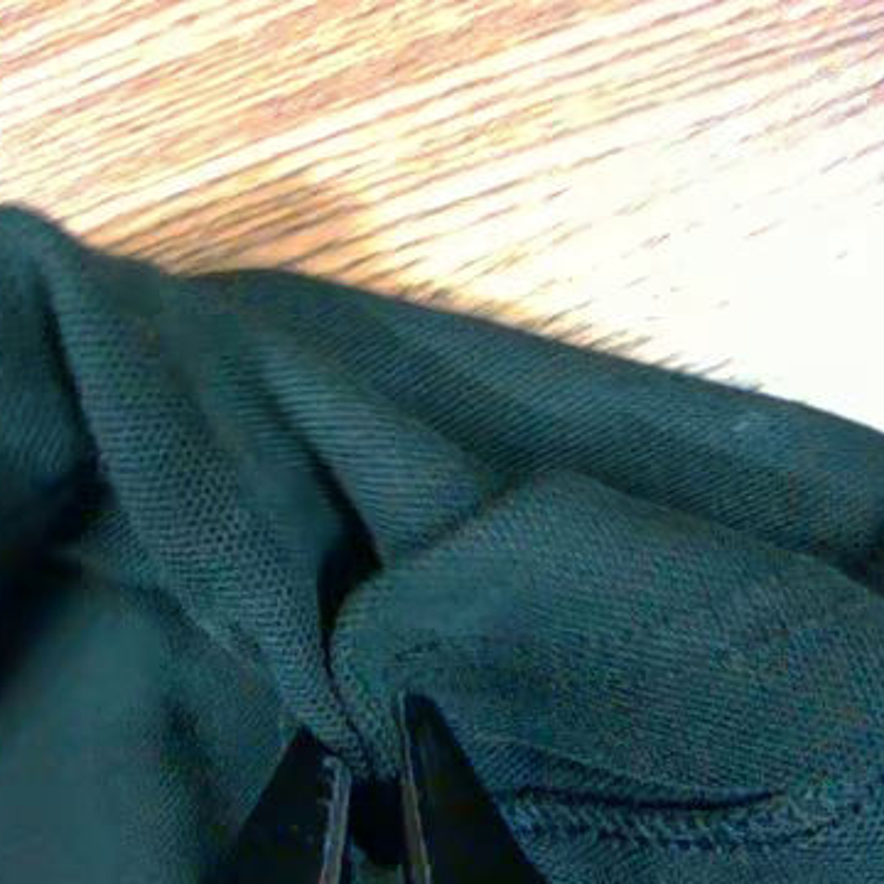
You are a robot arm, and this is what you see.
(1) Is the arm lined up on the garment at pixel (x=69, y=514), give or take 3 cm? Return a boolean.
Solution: false
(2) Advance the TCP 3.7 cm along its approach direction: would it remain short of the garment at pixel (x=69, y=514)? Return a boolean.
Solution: false
